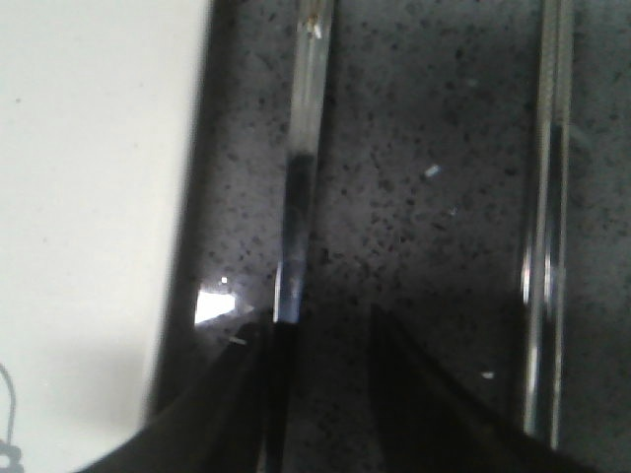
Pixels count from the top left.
Estimate depth: the spot at (147, 107). Roughly is fine.
12 centimeters.
Please report the distance between the lens and the spot at (554, 299). Roughly is fine.
13 centimeters.
What's the distance between the spot at (554, 299) and the spot at (167, 327)? Roughly is fine.
10 centimeters.
What distance separates the spot at (101, 330) from the camera? Roughly is fine.
13 centimeters.
